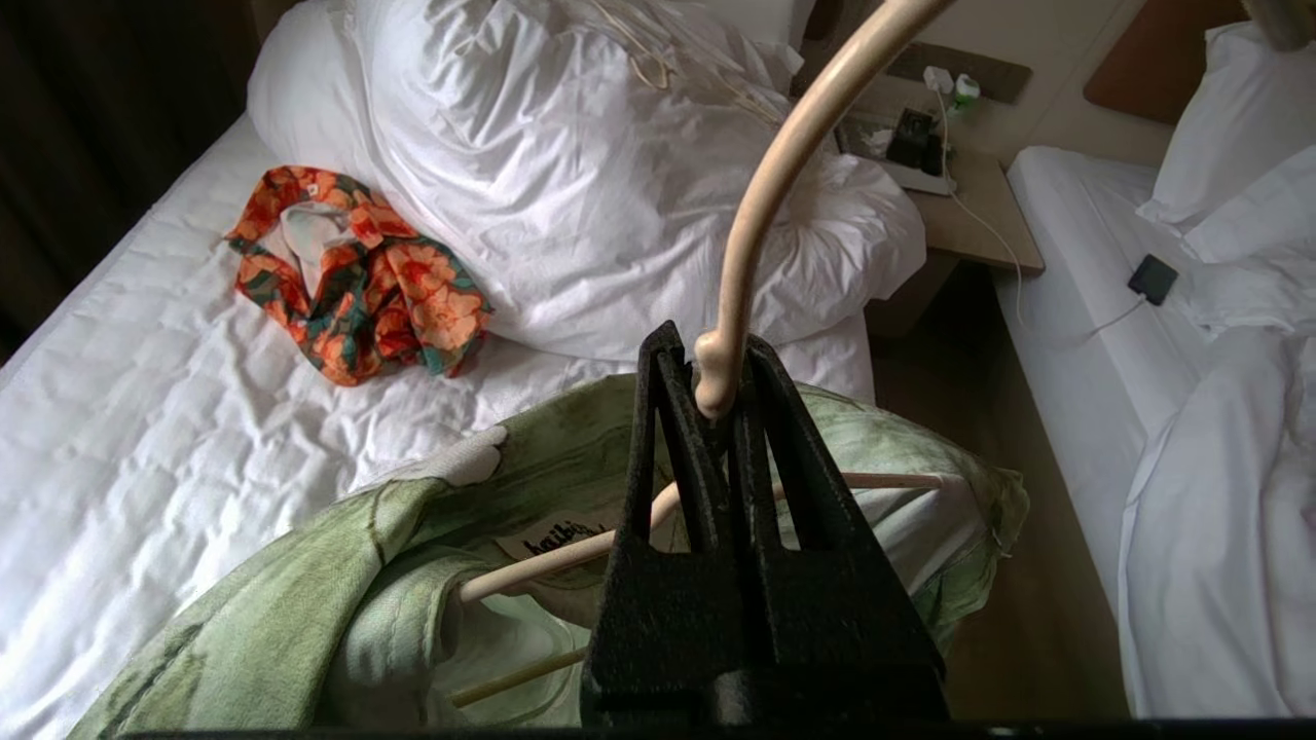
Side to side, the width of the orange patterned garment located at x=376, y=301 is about 229 millimetres.
